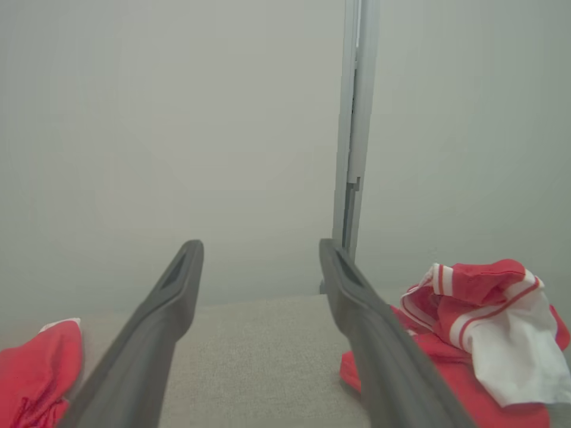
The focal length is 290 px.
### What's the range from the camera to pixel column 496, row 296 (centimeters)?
About 25.7 cm.

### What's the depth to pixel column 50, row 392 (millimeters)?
About 221 mm.

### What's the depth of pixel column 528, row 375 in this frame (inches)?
About 8.7 in.

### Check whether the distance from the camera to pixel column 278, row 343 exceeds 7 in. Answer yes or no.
Yes.

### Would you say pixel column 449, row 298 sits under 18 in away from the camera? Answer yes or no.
Yes.

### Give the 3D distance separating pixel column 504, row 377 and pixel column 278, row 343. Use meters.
About 0.210 m.

